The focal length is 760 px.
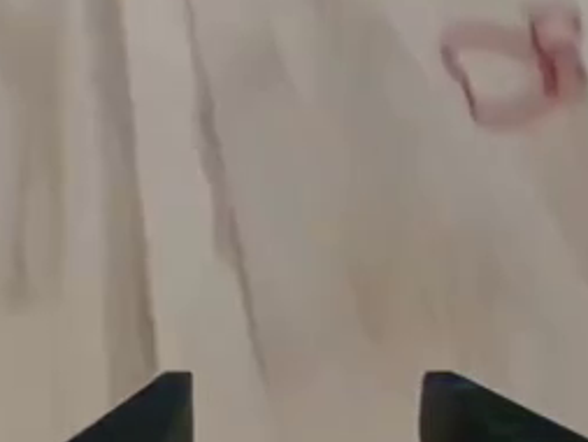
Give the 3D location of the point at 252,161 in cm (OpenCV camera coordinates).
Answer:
(-2.3, -3.1, 40.0)

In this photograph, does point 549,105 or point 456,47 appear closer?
point 549,105

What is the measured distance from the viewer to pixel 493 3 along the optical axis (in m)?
0.44

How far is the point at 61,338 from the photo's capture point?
1.163 ft

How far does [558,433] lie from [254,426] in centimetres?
23.5

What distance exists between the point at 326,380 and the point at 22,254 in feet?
0.61

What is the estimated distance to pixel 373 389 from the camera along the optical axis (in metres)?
0.31

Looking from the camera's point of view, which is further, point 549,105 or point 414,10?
point 414,10

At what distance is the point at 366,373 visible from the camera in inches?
12.28

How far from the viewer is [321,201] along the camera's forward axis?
37.4cm

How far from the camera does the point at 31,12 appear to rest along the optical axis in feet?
1.75

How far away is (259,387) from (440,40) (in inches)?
8.75

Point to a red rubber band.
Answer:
(510, 68)

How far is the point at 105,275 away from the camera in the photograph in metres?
0.37

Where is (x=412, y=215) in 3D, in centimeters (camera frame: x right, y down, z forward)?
(5.4, -0.2, 35.8)

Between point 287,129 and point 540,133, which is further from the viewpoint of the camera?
point 287,129

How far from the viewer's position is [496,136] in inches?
14.83

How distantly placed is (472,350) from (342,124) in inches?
5.77
